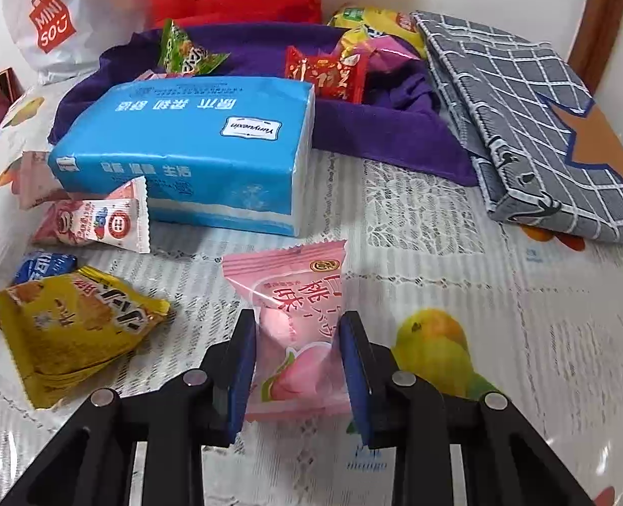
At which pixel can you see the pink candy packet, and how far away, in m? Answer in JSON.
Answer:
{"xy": [293, 332], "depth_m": 0.104}

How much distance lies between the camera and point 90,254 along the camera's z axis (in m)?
0.159

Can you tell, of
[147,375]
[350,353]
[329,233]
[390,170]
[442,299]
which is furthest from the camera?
[390,170]

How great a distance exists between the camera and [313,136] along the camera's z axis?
8.32 inches

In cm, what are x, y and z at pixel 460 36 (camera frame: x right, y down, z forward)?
(19.7, -27.8, 29.7)

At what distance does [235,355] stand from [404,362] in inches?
3.40

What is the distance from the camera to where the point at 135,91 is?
0.156m

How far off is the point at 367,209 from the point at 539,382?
0.151 m

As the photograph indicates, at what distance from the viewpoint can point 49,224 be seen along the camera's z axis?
149mm

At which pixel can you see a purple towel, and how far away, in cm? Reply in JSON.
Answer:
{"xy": [374, 124], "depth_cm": 19.7}

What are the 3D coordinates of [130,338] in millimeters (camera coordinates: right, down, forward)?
(-84, 41, 124)

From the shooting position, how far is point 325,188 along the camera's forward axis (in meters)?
0.198

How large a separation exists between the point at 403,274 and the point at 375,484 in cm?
10.9

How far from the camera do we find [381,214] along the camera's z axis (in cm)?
18.8

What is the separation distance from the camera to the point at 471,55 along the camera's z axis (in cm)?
29.2

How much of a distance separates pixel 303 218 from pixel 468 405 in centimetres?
13.7

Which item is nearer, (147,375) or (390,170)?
(147,375)

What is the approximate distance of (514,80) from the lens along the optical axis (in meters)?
0.277

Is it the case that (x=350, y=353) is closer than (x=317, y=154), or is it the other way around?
(x=350, y=353)

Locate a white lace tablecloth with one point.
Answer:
(420,210)
